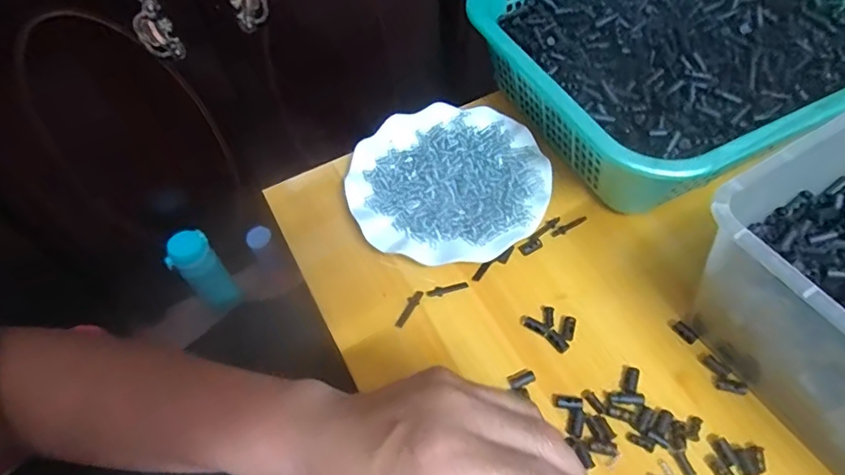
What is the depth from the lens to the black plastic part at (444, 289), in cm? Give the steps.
Opposite edges: (425, 294), (468, 286)
Physical span across the line of sight ≈ 3.7 cm
Apparent span = sqrt((468 - 425)^2 + (294 - 286)^2) = 44 px
Focal length ≈ 530 px
Depth = focal length * physical span / apparent span = 530 * 3.7 / 44 = 44.6 cm
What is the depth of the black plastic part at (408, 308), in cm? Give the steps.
Opposite edges: (418, 291), (399, 328)
Physical span across the line of sight ≈ 3.5 cm
Apparent span = sqrt((418 - 399)^2 + (328 - 291)^2) = 42 px
Depth = focal length * physical span / apparent span = 530 * 3.5 / 42 = 44.2 cm
